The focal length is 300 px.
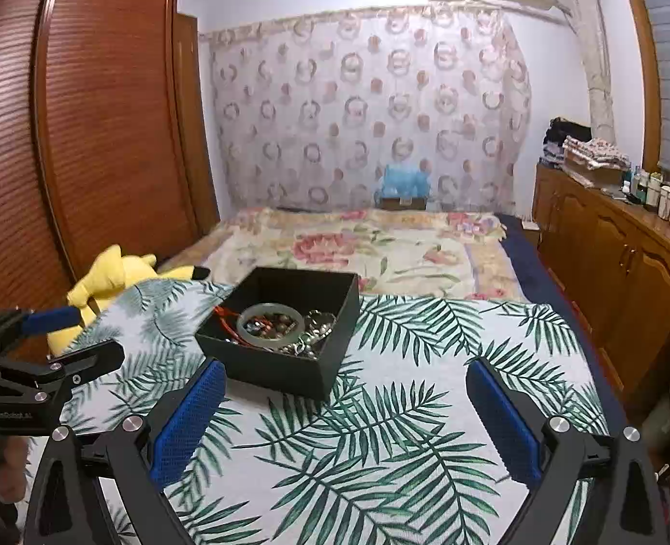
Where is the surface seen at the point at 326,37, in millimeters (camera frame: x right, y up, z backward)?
(-80, 1627, -1587)

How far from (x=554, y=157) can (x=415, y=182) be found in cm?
102.0

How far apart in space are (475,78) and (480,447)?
210.3 centimetres

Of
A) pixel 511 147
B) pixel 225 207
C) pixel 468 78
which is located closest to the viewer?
pixel 468 78

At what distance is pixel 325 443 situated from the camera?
0.689 feet

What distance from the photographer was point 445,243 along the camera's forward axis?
3.734ft

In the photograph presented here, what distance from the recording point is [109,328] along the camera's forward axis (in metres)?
0.357

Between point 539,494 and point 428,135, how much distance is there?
2112 mm

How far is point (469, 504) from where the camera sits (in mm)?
145

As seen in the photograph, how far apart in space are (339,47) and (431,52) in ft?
2.044

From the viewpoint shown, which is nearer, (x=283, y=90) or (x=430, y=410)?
(x=430, y=410)

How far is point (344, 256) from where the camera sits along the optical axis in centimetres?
111.5

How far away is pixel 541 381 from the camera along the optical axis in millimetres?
222

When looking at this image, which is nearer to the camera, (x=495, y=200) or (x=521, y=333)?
(x=521, y=333)

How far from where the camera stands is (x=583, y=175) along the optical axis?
112.9 cm

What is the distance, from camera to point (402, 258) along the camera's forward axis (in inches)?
41.61

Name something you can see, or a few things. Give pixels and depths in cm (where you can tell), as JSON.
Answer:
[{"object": "flowered cover", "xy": [362, 251], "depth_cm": 112.9}, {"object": "wooden wardrobe", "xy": [82, 145]}]

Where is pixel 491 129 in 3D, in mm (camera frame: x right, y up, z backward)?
(1041, 968, -1633)
